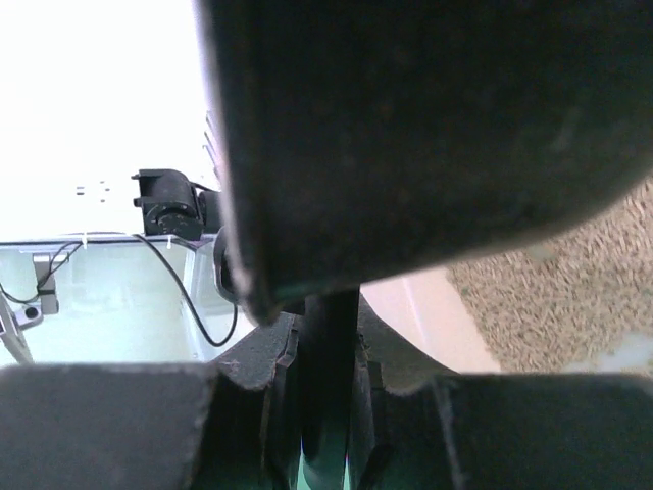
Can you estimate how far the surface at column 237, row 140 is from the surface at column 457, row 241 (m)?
0.04
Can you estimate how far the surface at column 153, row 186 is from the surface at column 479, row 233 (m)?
0.52
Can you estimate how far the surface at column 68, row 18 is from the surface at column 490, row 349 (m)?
0.76
